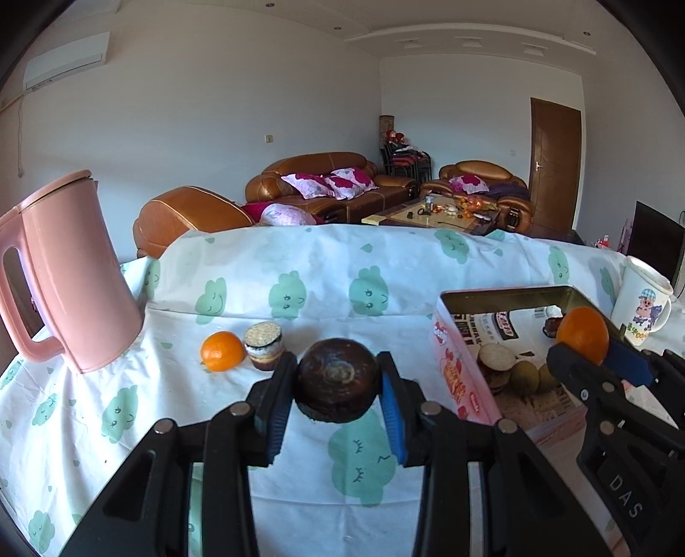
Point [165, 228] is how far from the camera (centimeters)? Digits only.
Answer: 109.7
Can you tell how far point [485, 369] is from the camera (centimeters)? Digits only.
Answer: 16.6
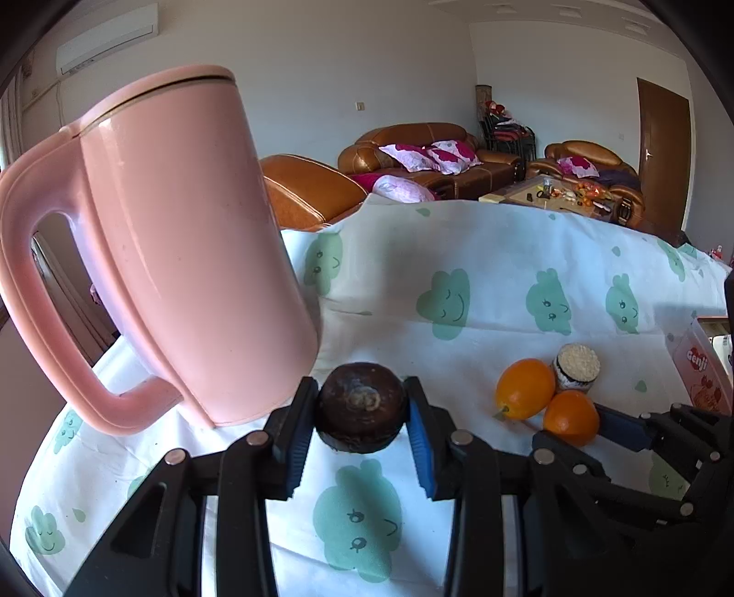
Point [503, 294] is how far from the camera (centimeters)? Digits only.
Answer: 21.5
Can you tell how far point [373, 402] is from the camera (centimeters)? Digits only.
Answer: 10.0
